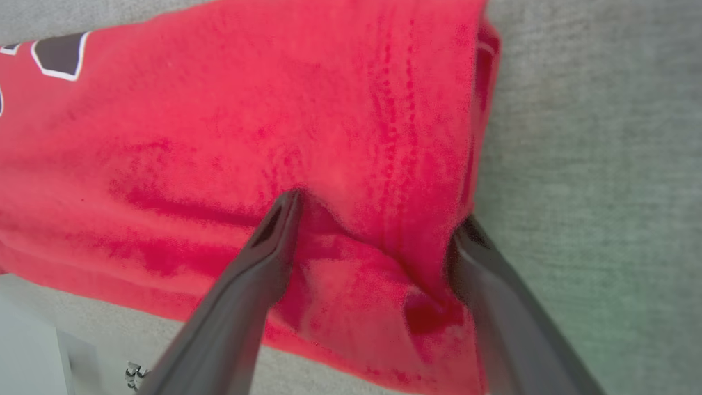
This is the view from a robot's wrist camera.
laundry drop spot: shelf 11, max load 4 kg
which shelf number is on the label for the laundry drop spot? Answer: the laundry drop spot is shelf 11.
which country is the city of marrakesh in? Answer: marrakesh is in morocco.
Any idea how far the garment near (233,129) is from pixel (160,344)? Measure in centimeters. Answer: 14.4 cm
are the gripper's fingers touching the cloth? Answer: yes, both fingers are touching the cloth.
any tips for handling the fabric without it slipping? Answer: grip it firmly, lift slowly
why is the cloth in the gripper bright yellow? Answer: it's actually red
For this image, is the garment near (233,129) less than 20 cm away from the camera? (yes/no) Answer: yes
